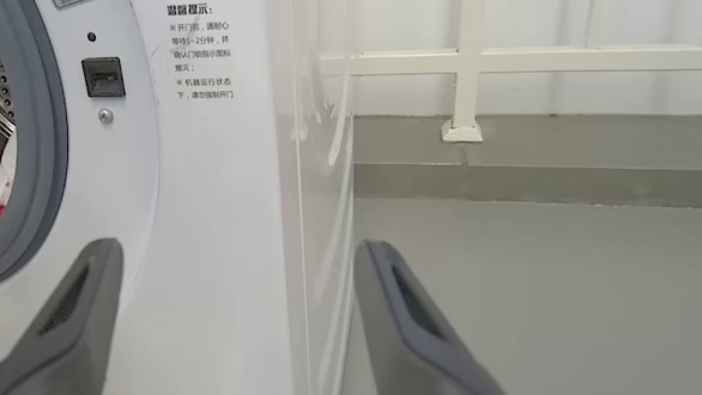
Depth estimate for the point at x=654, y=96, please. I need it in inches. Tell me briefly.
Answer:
The depth of the point at x=654, y=96 is 53.6 inches.
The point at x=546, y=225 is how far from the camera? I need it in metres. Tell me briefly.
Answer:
Along the camera's viewing axis, the point at x=546, y=225 is 1.122 metres out.
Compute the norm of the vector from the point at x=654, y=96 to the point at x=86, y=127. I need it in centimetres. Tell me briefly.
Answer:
The 3D distance between the point at x=654, y=96 and the point at x=86, y=127 comes to 130.2 centimetres.
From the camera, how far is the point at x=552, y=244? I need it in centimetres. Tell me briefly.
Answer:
The distance between the lens and the point at x=552, y=244 is 106.2 centimetres.
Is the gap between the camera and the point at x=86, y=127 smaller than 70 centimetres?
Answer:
yep
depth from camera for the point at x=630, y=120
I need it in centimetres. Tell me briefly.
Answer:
Along the camera's viewing axis, the point at x=630, y=120 is 136.2 centimetres out.
